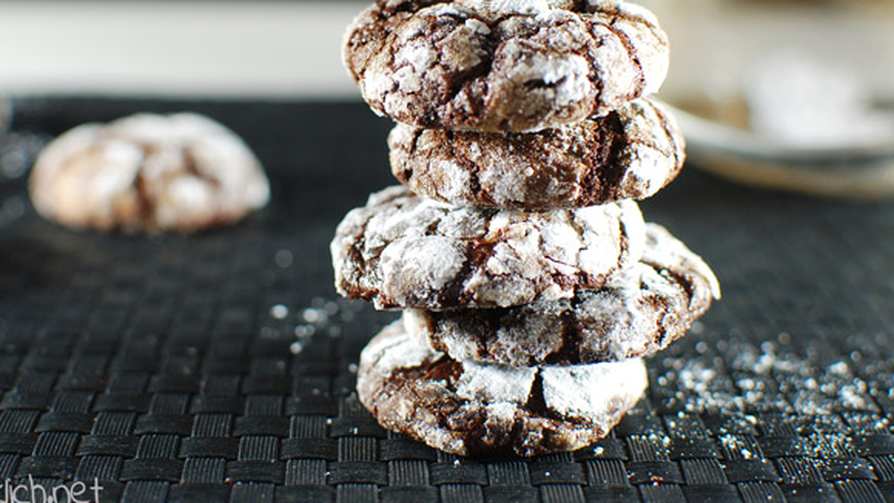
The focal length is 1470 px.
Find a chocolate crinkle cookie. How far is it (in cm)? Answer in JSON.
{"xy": [504, 54], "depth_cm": 22.3}
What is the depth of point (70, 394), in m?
0.268
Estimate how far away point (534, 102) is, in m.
0.221
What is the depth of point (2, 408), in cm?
26.2
